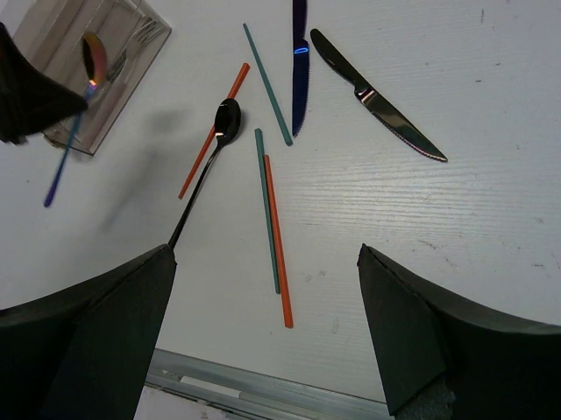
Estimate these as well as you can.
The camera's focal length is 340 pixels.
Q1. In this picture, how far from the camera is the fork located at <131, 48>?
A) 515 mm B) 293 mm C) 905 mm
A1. A

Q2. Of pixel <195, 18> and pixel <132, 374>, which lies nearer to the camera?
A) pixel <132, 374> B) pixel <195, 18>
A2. A

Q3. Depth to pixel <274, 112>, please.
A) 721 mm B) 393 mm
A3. B

